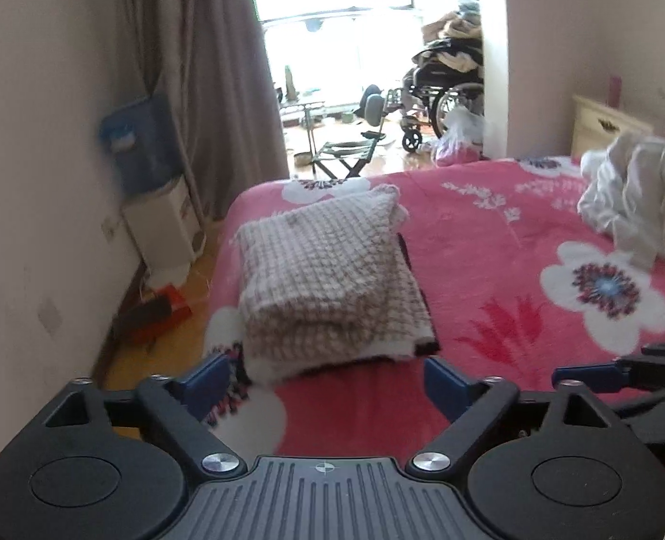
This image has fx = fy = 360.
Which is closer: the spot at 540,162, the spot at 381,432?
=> The spot at 381,432
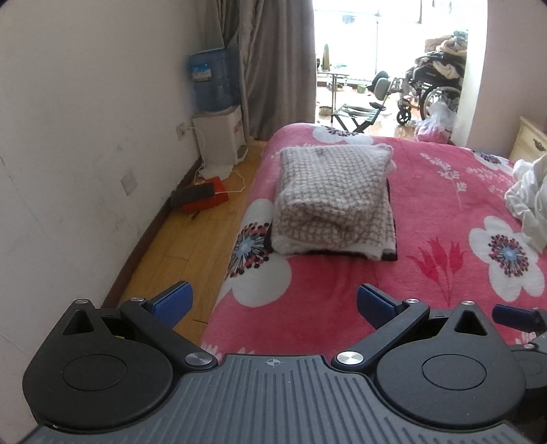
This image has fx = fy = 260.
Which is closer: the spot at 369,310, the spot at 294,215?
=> The spot at 369,310
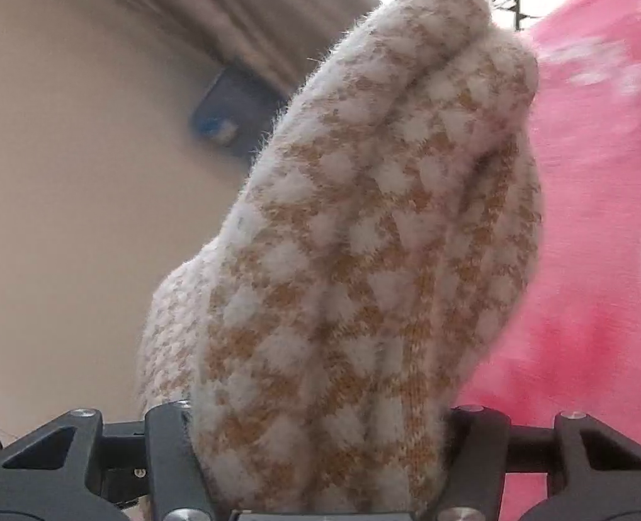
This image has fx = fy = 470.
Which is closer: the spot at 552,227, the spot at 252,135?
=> The spot at 552,227
